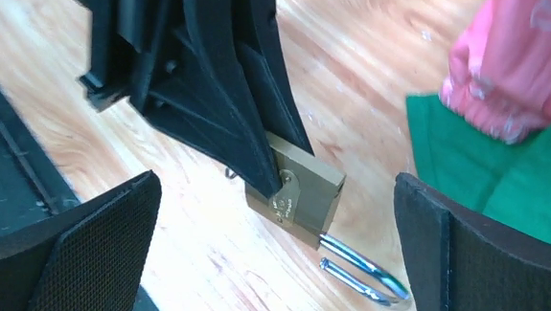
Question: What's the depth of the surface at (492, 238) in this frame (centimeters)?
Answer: Roughly 8.4 cm.

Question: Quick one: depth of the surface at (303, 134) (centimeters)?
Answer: Roughly 20.6 cm.

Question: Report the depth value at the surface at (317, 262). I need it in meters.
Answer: Roughly 0.347 m.

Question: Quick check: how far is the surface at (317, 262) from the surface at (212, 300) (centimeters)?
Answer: Roughly 9.3 cm.

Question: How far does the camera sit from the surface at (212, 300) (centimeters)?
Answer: Roughly 35.2 cm.

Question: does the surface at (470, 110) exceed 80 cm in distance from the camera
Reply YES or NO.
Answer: NO.

